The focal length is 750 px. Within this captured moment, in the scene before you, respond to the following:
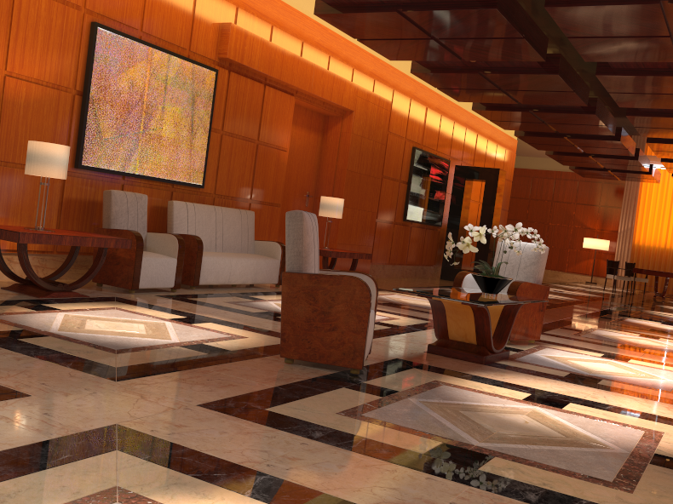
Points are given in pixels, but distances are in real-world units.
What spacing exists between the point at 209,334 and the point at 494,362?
86.9 inches

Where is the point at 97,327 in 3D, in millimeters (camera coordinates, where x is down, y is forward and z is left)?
(515, 5119, 1633)

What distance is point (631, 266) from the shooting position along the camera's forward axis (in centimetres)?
2243

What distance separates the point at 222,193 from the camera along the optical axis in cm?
960

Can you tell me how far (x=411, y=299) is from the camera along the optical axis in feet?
34.6

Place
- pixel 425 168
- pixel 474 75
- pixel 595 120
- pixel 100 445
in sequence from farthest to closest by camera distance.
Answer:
pixel 425 168 → pixel 595 120 → pixel 474 75 → pixel 100 445

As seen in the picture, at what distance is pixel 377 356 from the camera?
5452mm

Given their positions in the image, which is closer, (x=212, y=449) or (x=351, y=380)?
(x=212, y=449)

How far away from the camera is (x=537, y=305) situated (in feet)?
23.9

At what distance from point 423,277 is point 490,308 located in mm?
9879

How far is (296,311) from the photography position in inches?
183

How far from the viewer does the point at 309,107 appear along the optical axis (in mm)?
11633

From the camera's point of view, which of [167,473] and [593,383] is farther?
[593,383]

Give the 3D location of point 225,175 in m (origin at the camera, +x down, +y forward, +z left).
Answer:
(-0.97, 9.60, 1.42)

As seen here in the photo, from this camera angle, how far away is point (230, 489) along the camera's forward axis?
97.1 inches

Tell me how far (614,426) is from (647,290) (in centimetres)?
2272

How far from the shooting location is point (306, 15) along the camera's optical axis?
1081 centimetres

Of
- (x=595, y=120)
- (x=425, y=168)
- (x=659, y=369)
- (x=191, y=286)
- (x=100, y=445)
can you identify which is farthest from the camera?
(x=425, y=168)

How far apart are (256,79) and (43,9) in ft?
11.5

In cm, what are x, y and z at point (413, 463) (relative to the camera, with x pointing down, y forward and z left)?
(84, 302, -31)

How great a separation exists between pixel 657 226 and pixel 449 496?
80.8 feet

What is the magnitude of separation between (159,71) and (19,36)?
5.88 feet
